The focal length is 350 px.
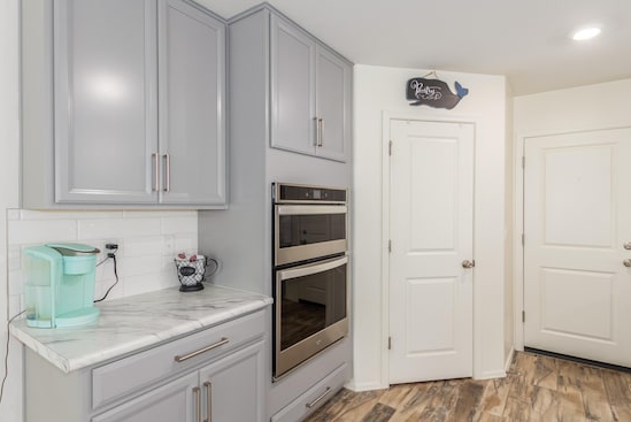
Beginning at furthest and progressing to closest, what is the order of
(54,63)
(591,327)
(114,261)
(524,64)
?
(591,327) → (524,64) → (114,261) → (54,63)

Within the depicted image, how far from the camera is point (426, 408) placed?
2.38 metres

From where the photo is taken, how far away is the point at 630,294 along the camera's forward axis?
112 inches

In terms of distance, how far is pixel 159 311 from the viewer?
1.63 m

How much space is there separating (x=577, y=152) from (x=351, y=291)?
234 cm

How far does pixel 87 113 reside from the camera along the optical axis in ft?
4.68

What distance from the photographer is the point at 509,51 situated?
2332mm

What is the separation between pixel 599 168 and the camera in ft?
9.65

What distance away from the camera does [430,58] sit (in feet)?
8.07

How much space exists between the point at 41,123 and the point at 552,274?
3.75 meters

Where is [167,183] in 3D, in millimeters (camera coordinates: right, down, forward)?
(-698, -130, 1694)

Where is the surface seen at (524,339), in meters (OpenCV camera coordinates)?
(1.98, 1.21, 3.30)

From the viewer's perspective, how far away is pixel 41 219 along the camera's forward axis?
1.58 meters

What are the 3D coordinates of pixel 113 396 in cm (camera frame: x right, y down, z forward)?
(-70, 64, 125)

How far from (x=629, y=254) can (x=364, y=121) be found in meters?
2.45

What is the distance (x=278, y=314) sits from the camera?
6.22 ft

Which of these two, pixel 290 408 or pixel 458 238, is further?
pixel 458 238

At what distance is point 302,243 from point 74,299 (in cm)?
109

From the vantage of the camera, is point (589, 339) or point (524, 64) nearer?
point (524, 64)

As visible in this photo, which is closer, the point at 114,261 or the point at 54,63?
the point at 54,63

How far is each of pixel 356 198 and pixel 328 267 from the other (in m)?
0.61

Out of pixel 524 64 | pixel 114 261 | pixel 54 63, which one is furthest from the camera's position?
pixel 524 64

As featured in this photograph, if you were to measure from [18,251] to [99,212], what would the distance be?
35 centimetres
